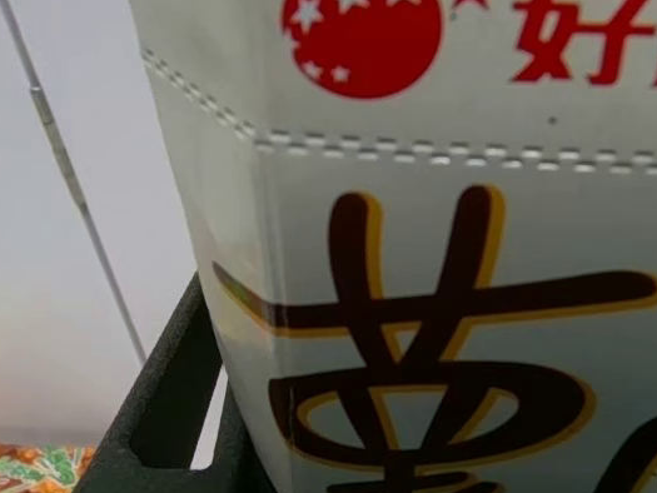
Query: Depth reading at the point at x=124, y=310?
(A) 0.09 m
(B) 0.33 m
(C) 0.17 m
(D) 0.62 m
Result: (B)
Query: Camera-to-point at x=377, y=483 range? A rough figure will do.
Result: 0.07 m
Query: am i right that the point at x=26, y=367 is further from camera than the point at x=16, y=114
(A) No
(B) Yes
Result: (B)
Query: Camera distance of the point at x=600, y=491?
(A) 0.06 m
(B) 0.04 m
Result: (A)
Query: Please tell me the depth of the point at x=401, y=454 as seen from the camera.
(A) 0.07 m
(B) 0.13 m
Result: (A)
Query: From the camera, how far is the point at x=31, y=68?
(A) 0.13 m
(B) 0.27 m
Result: (B)
